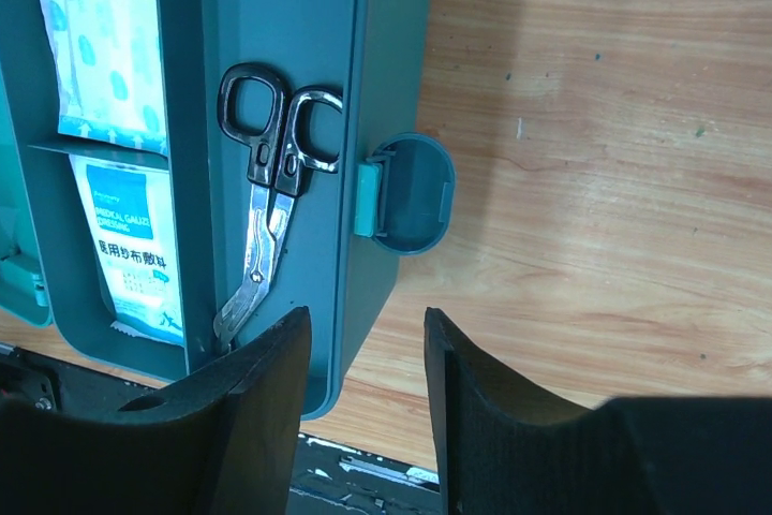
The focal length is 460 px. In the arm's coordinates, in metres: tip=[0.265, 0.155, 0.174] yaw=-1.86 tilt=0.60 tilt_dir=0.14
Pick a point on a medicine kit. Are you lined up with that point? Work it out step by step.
Medicine kit: at (194, 185)
Going straight down, the gripper lands at: (444, 210)
Error right in the image ≈ -0.093 m
Error up in the image ≈ 0.031 m
Image right, in the arm's axes = (cos(yaw), sin(yaw)) = (cos(-1.86), sin(-1.86)) = (-0.285, -0.958)
Image up, in the arm's axes = (-sin(yaw), cos(yaw)) = (0.958, -0.285)
Move = error right × image right + error up × image up = -0.093 × (-0.285, -0.958) + 0.031 × (0.958, -0.285) = (0.056, 0.080) m
New position = tip + move = (0.265, 0.155) + (0.056, 0.080) = (0.321, 0.235) m
Distance to move = √(0.056² + 0.080²) = 0.098 m
Lined up (within 0.02 m)? 0.098 ≥ 0.02, so no
